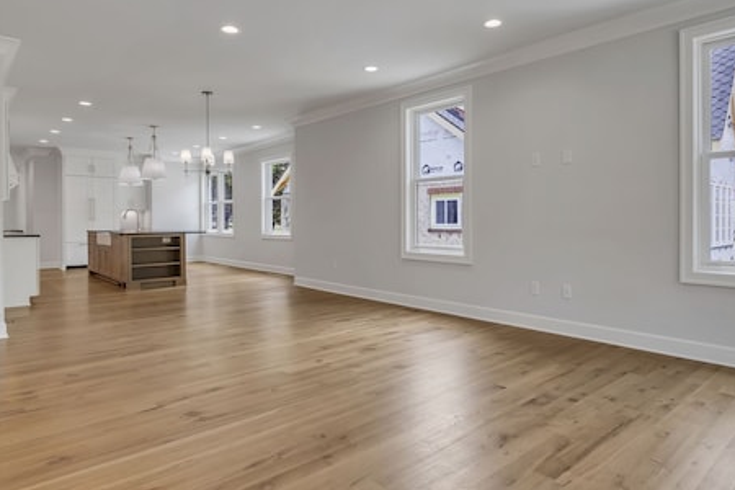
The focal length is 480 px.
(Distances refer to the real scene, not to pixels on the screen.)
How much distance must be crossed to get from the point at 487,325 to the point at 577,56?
2.66 metres

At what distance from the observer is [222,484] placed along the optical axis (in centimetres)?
204

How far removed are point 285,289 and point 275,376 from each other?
4087 millimetres

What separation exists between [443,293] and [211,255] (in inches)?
313

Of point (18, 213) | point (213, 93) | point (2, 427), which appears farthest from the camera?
point (18, 213)

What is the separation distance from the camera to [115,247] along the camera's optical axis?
8.00 metres

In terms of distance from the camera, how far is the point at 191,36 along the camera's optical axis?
4.13 m

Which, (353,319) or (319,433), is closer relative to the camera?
(319,433)

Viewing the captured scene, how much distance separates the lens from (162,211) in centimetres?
1172

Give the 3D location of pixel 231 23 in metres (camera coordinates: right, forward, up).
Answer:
(-1.12, 3.85, 1.82)

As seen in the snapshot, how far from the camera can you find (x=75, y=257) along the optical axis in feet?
34.8

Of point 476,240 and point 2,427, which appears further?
point 476,240

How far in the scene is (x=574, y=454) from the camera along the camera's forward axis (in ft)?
7.38

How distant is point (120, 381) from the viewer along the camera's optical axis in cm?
329

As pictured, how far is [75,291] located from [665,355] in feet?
24.8

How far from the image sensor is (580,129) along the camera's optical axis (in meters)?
4.21

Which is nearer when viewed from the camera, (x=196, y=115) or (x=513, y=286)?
(x=513, y=286)

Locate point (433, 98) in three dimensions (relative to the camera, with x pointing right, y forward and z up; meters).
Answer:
(0.78, 5.52, 1.72)

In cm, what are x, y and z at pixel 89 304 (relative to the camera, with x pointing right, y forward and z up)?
(-351, 622, -73)

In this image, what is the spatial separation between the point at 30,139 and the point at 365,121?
7.23m

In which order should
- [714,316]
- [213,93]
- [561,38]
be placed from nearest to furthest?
[714,316] → [561,38] → [213,93]

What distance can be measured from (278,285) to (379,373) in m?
4.78

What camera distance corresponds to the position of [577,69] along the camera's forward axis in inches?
165
